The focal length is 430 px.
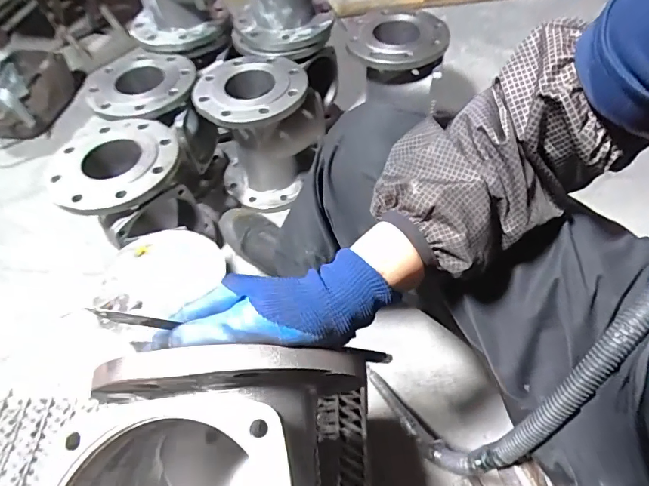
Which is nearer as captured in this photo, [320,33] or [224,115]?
[224,115]

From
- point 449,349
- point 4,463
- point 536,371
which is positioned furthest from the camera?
point 449,349

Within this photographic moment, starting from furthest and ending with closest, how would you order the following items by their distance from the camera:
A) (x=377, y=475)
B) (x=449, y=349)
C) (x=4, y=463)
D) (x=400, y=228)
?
1. (x=449, y=349)
2. (x=377, y=475)
3. (x=4, y=463)
4. (x=400, y=228)

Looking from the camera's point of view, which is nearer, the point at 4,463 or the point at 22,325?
the point at 4,463

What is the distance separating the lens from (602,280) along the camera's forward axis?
33.4 centimetres

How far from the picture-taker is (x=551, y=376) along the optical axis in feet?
1.197

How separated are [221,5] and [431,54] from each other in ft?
1.514

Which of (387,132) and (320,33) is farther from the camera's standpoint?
(320,33)

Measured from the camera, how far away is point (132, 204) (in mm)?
657

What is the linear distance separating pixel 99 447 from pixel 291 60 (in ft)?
2.640

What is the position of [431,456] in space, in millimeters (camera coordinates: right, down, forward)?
(127, 256, 513)

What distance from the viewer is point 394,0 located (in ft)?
4.599

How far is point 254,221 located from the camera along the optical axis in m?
0.768

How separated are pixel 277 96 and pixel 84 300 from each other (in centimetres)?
54.7

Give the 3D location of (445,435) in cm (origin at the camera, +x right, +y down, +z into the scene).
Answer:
(18.3, 29.1, 64.8)

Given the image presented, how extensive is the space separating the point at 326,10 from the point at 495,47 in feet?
1.972

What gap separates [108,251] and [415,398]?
0.643 m

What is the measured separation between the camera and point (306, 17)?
86.8 cm

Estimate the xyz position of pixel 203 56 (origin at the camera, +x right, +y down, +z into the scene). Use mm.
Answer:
(-260, -401, 922)

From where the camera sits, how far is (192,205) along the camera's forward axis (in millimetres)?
756

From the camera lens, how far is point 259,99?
79.8cm

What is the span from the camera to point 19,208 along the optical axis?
0.938m

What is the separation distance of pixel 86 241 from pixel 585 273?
2.864ft
